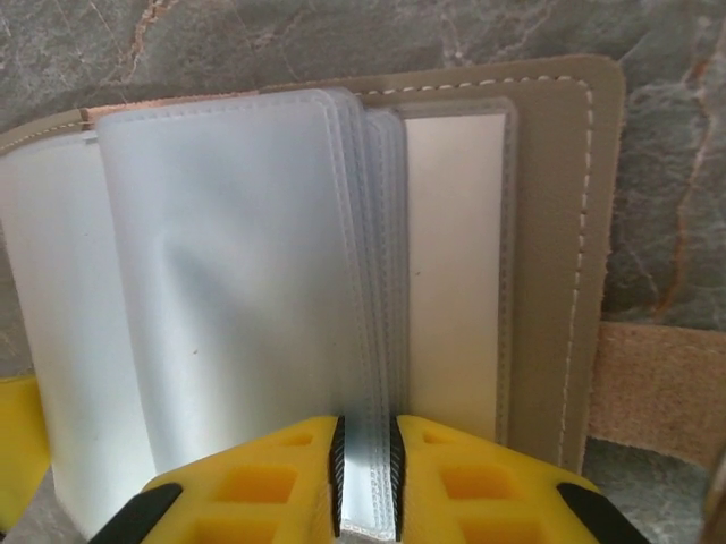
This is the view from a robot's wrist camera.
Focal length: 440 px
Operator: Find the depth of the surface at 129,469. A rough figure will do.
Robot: 13 cm
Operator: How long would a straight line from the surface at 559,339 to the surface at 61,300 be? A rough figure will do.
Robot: 12 cm
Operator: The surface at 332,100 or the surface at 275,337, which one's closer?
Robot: the surface at 332,100
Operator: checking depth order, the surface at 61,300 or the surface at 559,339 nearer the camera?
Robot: the surface at 559,339
